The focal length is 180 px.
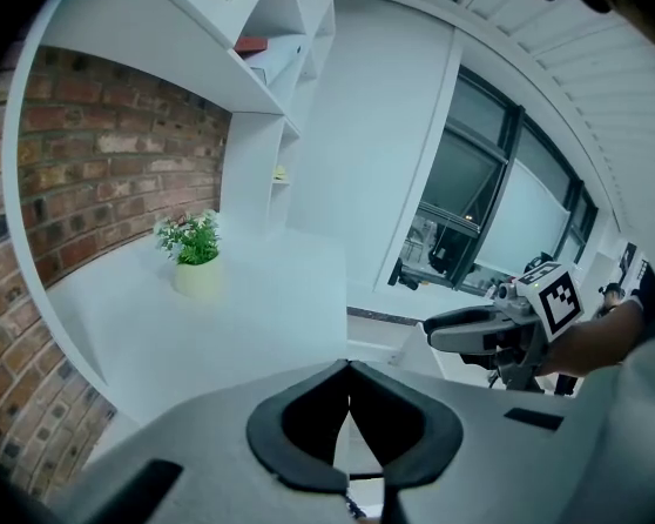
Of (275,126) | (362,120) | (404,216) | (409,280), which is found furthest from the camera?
(409,280)

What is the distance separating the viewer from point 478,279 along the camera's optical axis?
170.0cm

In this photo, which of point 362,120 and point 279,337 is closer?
point 279,337

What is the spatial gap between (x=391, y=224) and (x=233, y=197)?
3.406 feet

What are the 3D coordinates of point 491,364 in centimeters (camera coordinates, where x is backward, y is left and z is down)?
(-15.8, -21.8, 13.8)

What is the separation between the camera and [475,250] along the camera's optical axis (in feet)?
4.85

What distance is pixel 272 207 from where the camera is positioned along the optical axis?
0.93m

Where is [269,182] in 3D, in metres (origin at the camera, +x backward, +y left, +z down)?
(-0.661, 0.230, -0.311)

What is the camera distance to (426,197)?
4.680 feet

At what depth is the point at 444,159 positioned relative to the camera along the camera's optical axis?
4.177ft

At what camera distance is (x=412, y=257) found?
5.545 feet

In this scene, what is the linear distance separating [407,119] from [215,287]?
142.7 centimetres

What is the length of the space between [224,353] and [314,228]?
1.11 meters

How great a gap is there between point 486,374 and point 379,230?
167.4 centimetres

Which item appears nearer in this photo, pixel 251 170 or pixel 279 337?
pixel 279 337

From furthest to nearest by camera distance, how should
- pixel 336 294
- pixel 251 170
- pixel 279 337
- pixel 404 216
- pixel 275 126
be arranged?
pixel 404 216 > pixel 251 170 > pixel 275 126 > pixel 336 294 > pixel 279 337

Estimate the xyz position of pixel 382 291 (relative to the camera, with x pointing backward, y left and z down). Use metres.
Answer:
(-1.480, -0.474, 0.261)

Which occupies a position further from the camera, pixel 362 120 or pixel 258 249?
pixel 362 120

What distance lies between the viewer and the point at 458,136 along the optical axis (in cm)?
116.7

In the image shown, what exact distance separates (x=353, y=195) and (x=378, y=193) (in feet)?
0.57

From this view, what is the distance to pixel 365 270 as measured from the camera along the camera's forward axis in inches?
55.65

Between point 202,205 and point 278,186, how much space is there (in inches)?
15.06

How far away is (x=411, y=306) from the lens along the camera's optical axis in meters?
1.53
